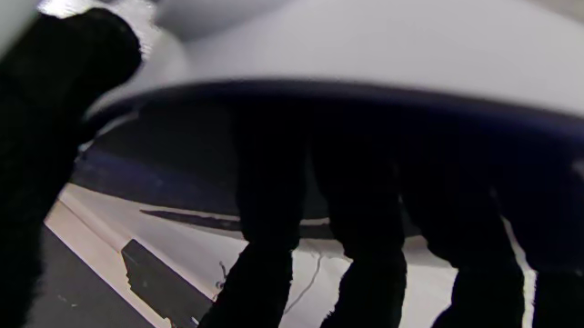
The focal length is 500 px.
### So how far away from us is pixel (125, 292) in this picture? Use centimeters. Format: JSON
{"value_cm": 65.1}

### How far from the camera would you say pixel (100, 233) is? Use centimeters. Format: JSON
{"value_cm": 69.6}

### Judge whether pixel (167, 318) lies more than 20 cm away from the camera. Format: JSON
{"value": true}

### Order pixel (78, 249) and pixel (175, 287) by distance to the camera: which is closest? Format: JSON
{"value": "pixel (175, 287)"}

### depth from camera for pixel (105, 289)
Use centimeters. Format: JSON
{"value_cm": 66.2}

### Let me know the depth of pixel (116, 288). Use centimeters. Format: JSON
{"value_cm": 65.8}

